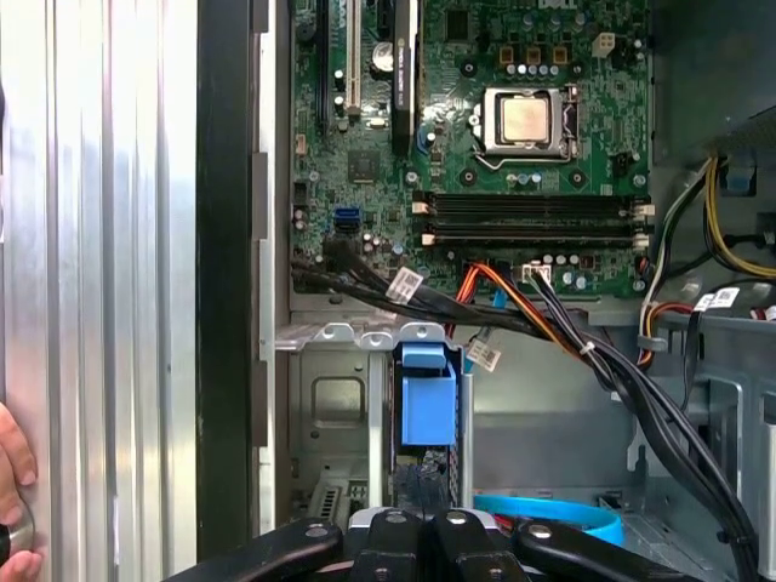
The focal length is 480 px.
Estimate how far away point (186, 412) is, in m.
0.34
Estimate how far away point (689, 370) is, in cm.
26.5
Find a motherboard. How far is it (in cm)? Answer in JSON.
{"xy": [469, 130], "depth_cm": 32.8}
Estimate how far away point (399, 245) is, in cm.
32.0
